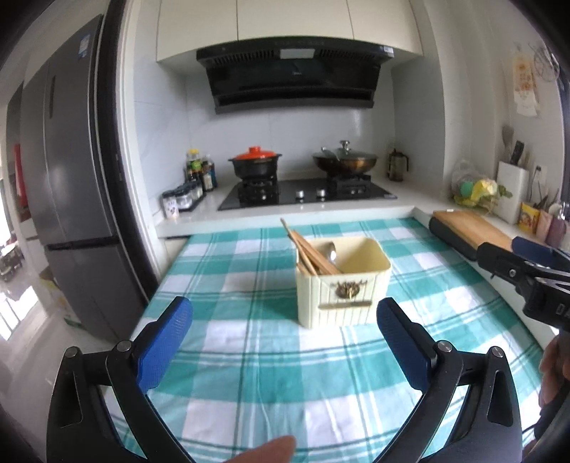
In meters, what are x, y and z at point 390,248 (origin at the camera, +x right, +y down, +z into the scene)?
(0.325, 0.038, 0.609)

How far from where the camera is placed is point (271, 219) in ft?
2.52

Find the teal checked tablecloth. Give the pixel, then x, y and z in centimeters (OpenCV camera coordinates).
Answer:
(249,373), at (-5.4, 22.3, 30.3)

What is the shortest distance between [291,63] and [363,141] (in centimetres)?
63.0

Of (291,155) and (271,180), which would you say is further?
(291,155)

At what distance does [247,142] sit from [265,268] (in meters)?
0.88

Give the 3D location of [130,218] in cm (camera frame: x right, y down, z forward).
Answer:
(-56.5, -6.3, 67.1)

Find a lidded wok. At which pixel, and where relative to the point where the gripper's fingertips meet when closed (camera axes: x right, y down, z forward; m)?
(343, 160), offset (0.251, -0.348, 0.723)

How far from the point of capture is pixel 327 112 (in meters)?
1.12

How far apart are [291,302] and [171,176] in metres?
0.83

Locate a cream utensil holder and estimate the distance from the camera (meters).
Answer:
(343,296), 0.341 meters

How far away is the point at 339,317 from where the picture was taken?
0.37m

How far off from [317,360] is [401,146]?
1.27 metres

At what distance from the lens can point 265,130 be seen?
45.60 inches

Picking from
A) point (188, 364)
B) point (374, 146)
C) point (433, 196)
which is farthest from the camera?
point (374, 146)

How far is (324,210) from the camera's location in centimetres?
77.2

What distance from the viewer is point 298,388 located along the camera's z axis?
275mm

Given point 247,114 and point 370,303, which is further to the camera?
point 247,114

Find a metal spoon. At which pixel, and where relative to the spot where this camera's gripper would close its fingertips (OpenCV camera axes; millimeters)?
(331, 255), offset (97, 4, 301)

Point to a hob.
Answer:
(306,191)

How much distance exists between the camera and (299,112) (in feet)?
3.66

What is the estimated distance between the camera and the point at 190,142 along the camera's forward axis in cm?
115.1

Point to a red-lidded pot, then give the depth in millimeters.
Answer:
(255, 164), 916 millimeters
